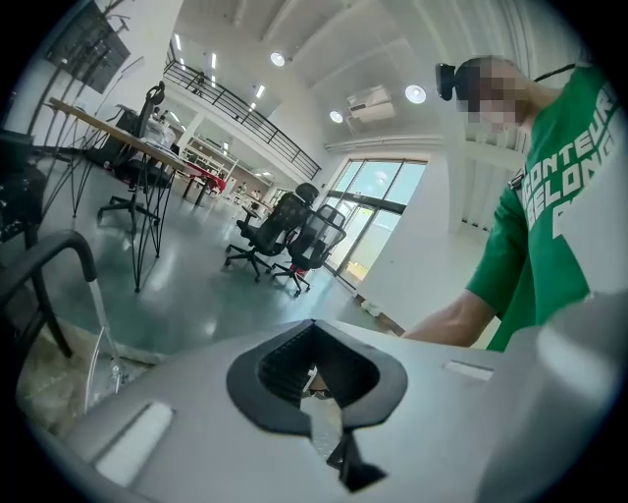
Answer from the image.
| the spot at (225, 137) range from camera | 4.32 metres |
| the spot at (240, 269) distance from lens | 1.58 metres |
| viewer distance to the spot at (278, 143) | 5.15 metres |
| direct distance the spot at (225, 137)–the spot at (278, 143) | 2.09 metres |
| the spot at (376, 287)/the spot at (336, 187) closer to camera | the spot at (376, 287) |
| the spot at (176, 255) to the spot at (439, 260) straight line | 3.97 metres |
